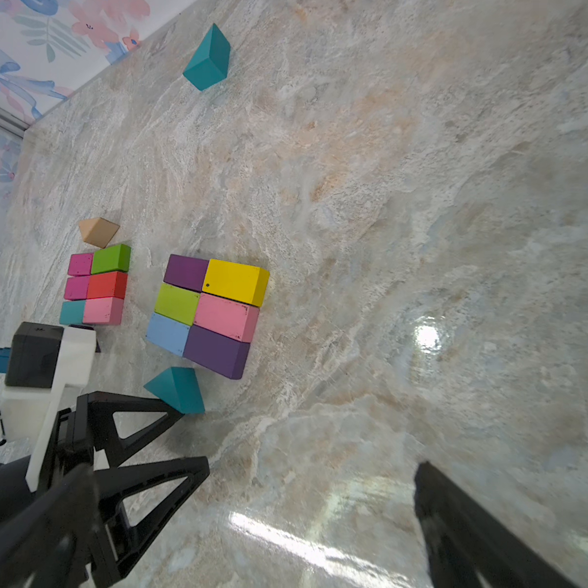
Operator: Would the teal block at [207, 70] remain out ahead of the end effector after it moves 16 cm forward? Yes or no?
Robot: yes
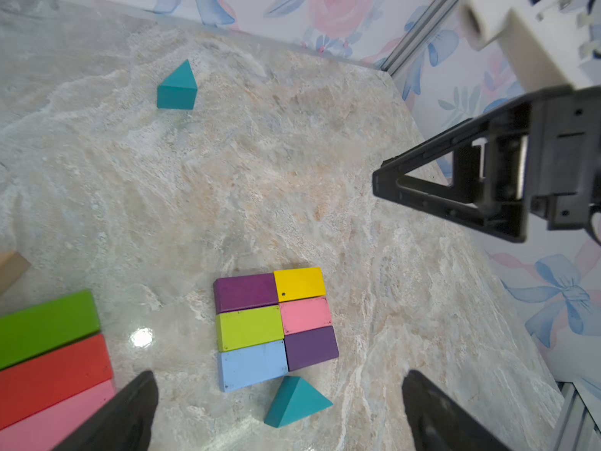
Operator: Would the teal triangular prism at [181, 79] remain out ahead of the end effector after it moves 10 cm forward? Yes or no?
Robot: yes
